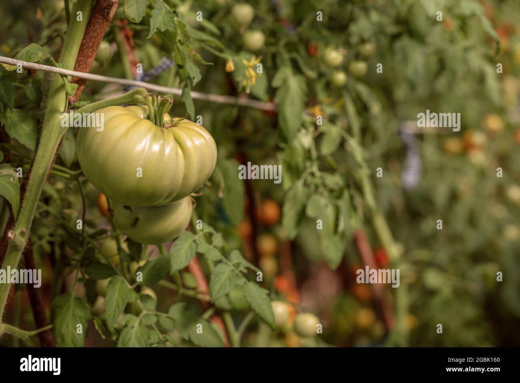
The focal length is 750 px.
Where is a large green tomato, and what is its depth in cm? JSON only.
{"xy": [145, 158], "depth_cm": 54.6}
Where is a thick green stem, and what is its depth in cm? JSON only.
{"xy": [116, 101], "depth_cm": 58.4}
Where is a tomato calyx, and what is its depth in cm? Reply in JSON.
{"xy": [158, 107], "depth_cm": 56.6}
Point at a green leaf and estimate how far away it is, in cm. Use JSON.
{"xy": [289, 100], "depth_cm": 79.3}
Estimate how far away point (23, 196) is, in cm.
59.6
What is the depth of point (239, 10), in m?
0.826
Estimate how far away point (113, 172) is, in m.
0.547
